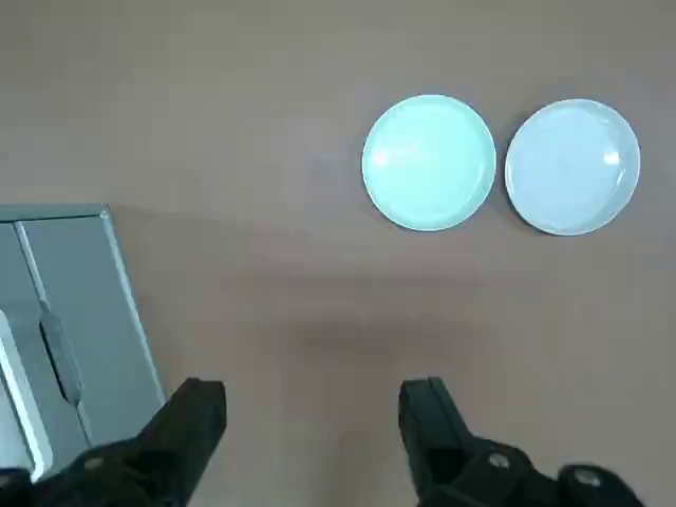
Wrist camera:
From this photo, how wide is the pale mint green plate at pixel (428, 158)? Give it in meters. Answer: roughly 0.185 meters
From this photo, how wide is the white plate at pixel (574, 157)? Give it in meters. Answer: roughly 0.186 meters
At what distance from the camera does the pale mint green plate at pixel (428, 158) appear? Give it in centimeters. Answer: roughly 57.4 centimeters
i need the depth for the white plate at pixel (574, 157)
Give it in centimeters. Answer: roughly 57.0 centimeters
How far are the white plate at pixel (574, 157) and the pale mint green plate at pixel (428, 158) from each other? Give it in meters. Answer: roughly 0.205 meters
